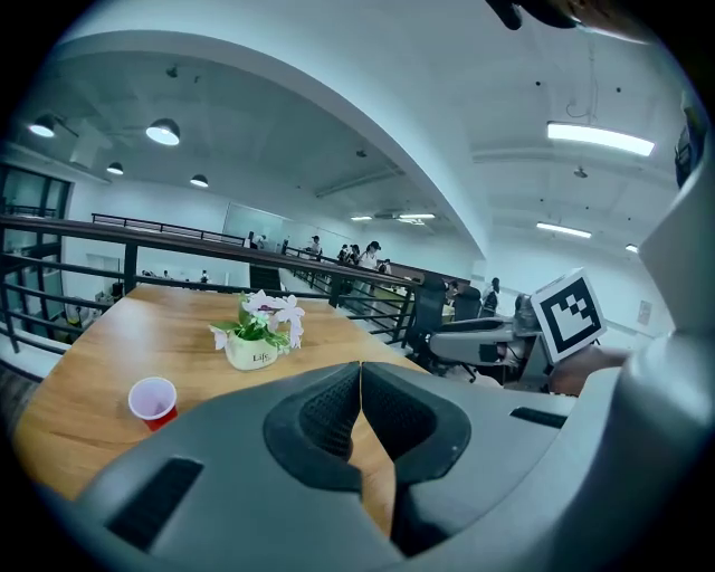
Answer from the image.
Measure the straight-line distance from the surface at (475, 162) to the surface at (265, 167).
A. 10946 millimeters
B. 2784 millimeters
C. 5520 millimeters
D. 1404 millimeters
C. 5520 millimeters
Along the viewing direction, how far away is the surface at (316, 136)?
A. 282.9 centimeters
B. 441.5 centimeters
A. 282.9 centimeters
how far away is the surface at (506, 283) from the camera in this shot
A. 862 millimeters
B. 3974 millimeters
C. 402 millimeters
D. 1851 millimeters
B. 3974 millimeters
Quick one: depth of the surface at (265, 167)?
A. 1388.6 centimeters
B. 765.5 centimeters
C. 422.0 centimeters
C. 422.0 centimeters
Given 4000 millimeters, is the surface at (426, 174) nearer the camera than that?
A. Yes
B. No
A. Yes
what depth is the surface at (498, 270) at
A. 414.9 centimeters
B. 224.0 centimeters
A. 414.9 centimeters
